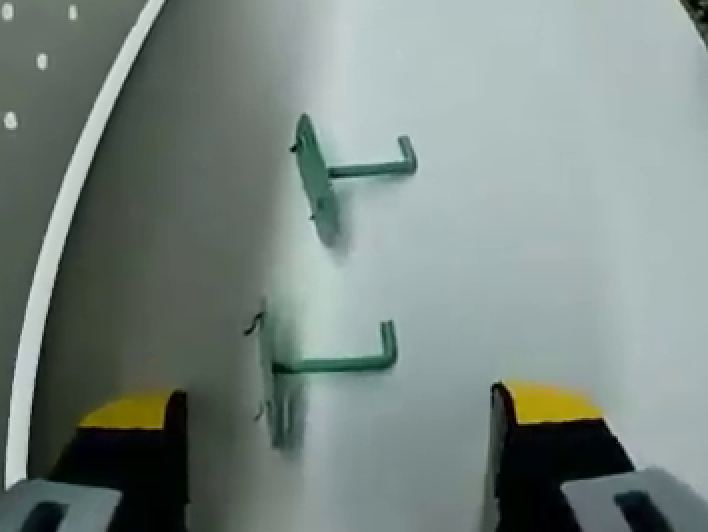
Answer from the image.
Straight-line distance, the spot at pixel (559, 257) to the white table at (571, 129)? I need it in cm. Number only.

6.1

Is the separation between the white table at (571, 129) and the camera under 9 cm? Write 1 for yes and 0 for no.

0

What's the z-distance of the spot at pixel (111, 137) from the camera? I need it in cm. Number only.

15.4

What's the depth to the spot at pixel (251, 493)? I need it in cm. Number only.

12.0

From the camera, how far is the spot at pixel (435, 343)? I need it in cm. Number only.

13.6

Compare the depth of the spot at pixel (193, 315) and the spot at pixel (589, 83); which is closer to the camera?

spot at pixel (193, 315)

What's the distance to the spot at pixel (357, 293) from the camera position? I need it in cm. Number only.

14.0

